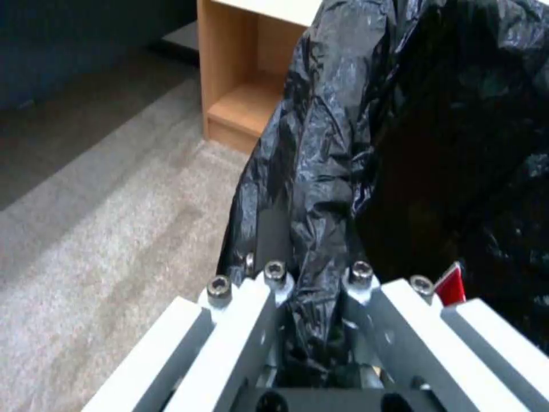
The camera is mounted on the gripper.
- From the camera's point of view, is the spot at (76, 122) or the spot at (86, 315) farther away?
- Farther: the spot at (76, 122)
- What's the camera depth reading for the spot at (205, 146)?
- Its depth is about 0.765 m.
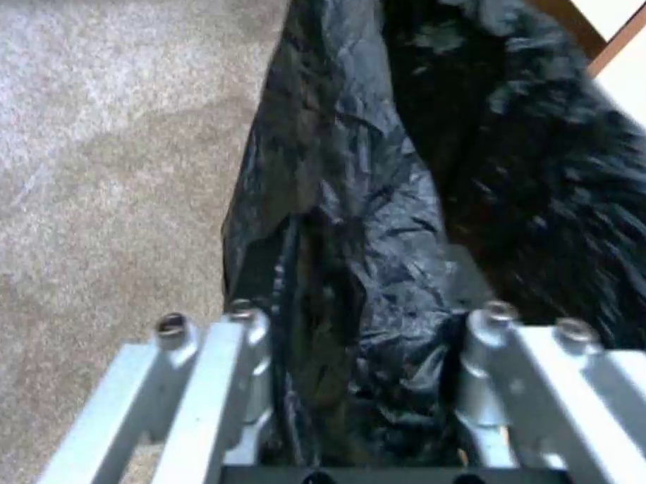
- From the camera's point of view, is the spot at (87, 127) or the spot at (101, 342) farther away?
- Farther: the spot at (87, 127)
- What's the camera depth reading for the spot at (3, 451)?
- Its depth is about 0.234 m.
